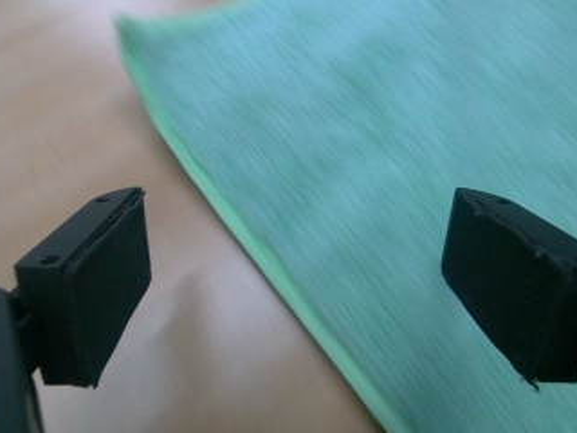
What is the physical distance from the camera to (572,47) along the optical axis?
6.89 inches

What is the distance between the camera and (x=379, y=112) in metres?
0.157

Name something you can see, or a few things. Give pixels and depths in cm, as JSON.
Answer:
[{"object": "cloth hem", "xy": [251, 239], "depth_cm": 13.3}]

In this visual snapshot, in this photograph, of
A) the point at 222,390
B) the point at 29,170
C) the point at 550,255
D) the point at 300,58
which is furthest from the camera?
the point at 300,58

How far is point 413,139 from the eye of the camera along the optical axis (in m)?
0.152

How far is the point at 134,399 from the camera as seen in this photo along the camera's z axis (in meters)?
0.112

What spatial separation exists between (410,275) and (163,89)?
0.393ft

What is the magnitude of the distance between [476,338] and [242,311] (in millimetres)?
73

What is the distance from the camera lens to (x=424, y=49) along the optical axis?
0.172 meters

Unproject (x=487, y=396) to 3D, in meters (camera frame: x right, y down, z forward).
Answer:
(0.058, 0.052, 0.115)

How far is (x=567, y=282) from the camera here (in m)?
0.067

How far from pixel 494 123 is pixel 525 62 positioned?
3.9 cm

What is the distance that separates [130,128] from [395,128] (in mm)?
103

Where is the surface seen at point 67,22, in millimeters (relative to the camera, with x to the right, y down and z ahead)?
(-101, -89, 174)

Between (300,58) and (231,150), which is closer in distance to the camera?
(231,150)

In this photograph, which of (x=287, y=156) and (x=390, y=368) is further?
(x=287, y=156)

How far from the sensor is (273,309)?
124mm

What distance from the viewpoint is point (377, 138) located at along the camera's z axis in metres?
0.152
